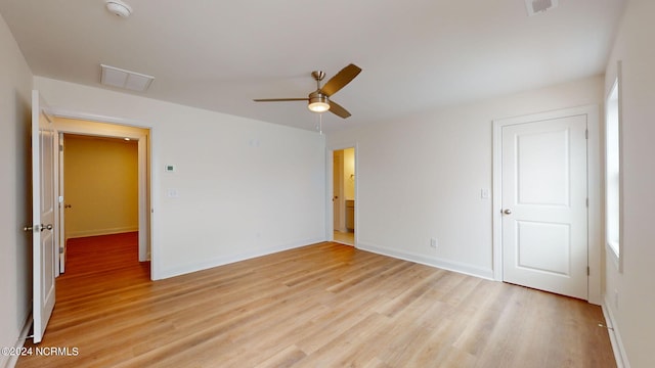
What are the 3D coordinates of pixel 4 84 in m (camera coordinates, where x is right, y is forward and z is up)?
(-2.23, 1.80, 0.69)

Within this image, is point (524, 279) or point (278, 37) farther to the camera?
point (524, 279)

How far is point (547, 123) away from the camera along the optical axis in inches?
118

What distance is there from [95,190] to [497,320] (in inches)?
334

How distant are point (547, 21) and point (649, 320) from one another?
1.88 meters

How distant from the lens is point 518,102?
3195mm

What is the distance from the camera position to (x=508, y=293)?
2.99 meters

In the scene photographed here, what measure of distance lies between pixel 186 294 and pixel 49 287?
3.87ft

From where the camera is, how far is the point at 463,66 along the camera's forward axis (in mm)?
2482

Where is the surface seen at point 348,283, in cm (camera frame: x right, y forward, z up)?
(26, 329, -126)

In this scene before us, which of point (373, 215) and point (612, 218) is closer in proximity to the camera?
point (612, 218)

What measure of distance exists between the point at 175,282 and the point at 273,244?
68.4 inches

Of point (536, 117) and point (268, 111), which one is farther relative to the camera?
point (268, 111)

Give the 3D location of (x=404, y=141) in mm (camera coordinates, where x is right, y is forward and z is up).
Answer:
(1280, 4324, 704)

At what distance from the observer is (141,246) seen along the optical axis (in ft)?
14.4

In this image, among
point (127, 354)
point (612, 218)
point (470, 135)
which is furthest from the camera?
point (470, 135)

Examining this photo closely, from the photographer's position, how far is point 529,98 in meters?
3.12

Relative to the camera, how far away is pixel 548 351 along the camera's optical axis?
77.7 inches

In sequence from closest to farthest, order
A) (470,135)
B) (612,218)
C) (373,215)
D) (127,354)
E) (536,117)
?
(127,354), (612,218), (536,117), (470,135), (373,215)

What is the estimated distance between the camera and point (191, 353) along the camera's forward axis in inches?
77.1

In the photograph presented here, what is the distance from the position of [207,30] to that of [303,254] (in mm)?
3665

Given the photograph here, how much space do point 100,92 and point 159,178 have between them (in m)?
1.17

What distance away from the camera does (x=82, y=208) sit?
6.34 m
